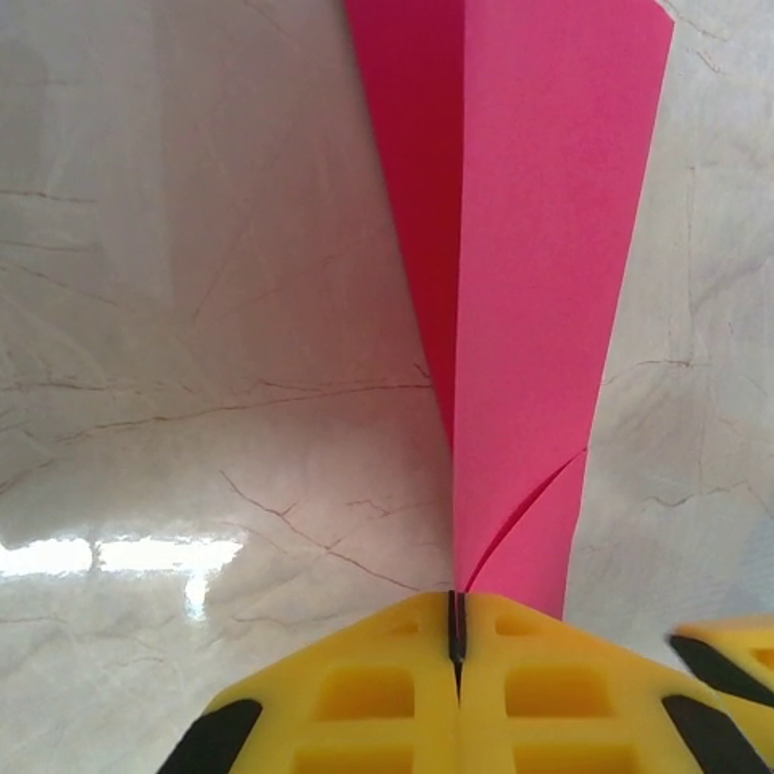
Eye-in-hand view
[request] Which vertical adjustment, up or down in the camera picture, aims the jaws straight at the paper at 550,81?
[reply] up
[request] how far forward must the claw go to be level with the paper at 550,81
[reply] about 7.1 centimetres
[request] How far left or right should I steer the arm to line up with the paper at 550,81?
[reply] right by 1.9 centimetres
